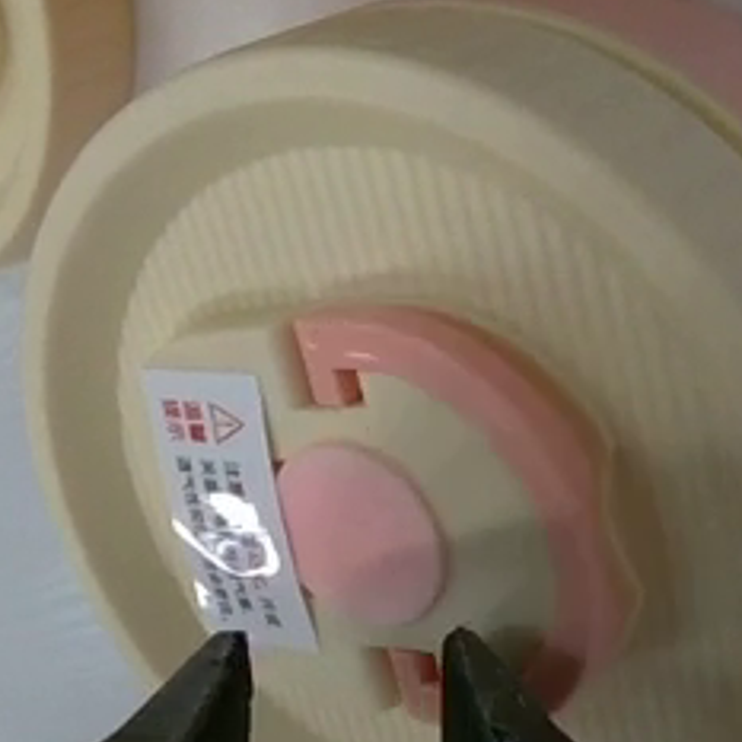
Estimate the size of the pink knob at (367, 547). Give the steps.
True size ≈ 2.5 cm
Edges: (315, 443), (405, 622)
Apparent size = sqrt((405 - 315)^2 + (622 - 443)^2) = 200 px
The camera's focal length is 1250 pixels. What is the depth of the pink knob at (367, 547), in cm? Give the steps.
Depth = focal length * true size / apparent size = 1250 * 2.5 / 200 = 15.6 cm
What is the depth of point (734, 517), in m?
0.128
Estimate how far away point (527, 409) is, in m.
0.133
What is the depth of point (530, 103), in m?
0.120
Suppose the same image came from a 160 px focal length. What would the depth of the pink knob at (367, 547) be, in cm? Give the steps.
Depth = focal length * true size / apparent size = 160 * 2.5 / 200 = 2.0 cm
